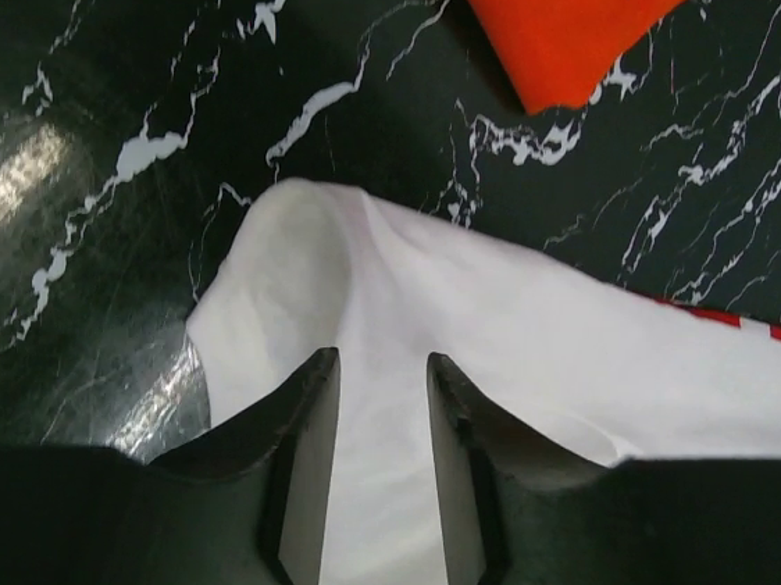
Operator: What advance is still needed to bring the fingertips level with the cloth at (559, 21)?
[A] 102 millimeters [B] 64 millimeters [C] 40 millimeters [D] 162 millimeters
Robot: D
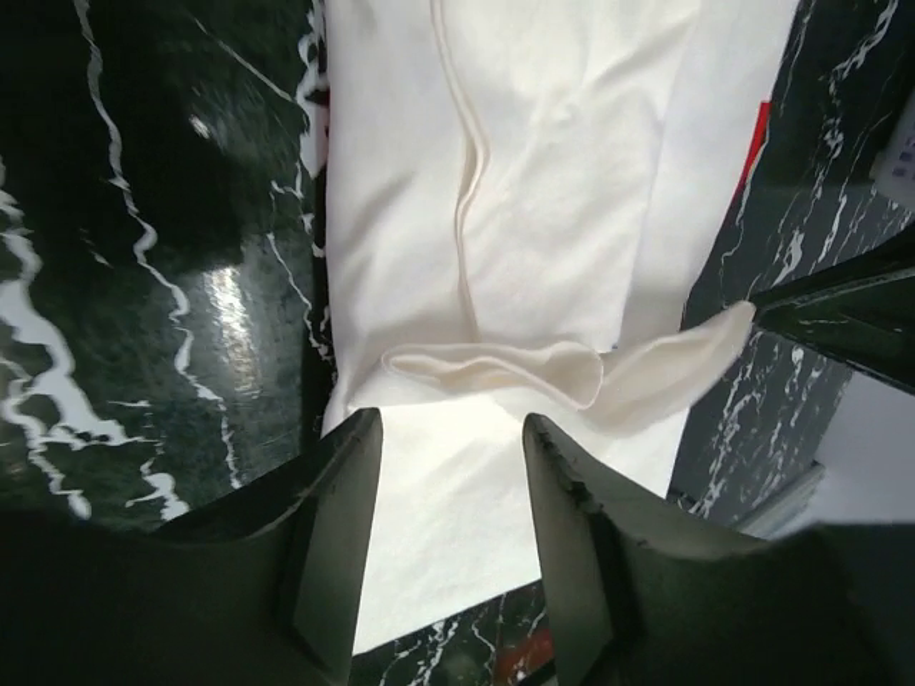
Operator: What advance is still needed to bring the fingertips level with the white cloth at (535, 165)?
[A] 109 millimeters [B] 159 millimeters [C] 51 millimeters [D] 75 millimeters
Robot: A
